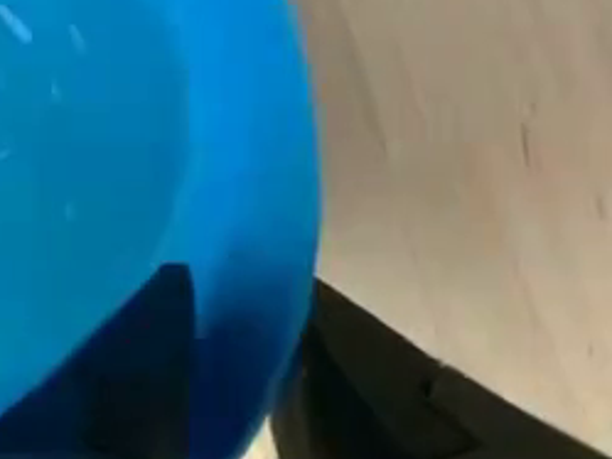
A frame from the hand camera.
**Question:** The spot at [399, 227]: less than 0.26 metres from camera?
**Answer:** Yes.

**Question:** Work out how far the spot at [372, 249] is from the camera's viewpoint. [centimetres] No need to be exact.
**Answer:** 15 centimetres.

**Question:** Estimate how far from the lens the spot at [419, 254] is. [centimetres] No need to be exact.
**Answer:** 15 centimetres.

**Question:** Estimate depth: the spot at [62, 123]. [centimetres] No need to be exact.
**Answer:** 12 centimetres.

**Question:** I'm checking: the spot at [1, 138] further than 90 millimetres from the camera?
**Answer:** Yes.

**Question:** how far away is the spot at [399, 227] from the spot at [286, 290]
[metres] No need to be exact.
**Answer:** 0.06 metres.

